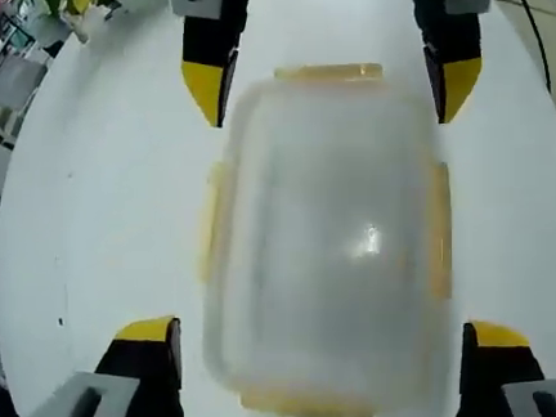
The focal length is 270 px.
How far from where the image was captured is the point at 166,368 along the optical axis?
0.238 ft

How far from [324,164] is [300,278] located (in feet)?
0.283

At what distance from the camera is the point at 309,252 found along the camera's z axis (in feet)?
0.619

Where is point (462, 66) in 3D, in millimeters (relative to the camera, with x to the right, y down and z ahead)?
(78, -63, 86)

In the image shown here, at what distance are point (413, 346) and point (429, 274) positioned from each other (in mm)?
52

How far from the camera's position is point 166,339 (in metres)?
0.086

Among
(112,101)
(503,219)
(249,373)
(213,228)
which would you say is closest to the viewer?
(503,219)

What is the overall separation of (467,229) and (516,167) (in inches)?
2.84

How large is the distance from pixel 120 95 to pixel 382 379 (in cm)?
44.4

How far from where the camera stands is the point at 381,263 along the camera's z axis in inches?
6.76

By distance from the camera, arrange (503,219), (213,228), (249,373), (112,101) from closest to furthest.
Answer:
(503,219) → (249,373) → (213,228) → (112,101)

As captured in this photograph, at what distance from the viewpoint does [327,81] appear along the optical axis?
22.0 cm

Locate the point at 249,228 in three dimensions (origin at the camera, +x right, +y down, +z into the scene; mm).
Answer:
(-22, 15, 208)

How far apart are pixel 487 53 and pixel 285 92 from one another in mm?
211

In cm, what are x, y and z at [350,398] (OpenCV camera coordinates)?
(4.5, 13.6, 15.4)

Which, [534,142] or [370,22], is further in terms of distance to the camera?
[370,22]

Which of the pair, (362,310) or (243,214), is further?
(243,214)

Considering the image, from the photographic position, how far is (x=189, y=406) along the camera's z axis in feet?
0.619

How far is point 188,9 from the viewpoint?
0.081 meters

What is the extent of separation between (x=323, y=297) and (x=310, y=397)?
0.256 feet

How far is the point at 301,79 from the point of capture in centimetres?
22.9

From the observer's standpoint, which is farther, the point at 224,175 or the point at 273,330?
the point at 224,175

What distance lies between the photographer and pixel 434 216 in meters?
0.167
